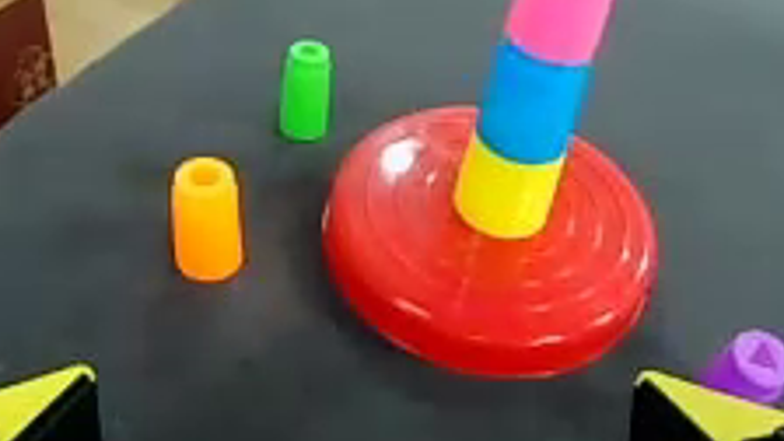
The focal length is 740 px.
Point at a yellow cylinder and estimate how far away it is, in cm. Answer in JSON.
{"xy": [505, 197], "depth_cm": 34.0}
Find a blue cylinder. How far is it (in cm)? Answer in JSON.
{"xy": [530, 110], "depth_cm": 31.4}
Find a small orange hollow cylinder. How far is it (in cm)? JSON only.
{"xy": [204, 197], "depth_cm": 31.6}
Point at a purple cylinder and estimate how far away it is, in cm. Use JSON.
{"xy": [754, 365], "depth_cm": 28.1}
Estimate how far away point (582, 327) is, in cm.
31.3
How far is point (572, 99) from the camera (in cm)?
31.3
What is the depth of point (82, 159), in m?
0.398
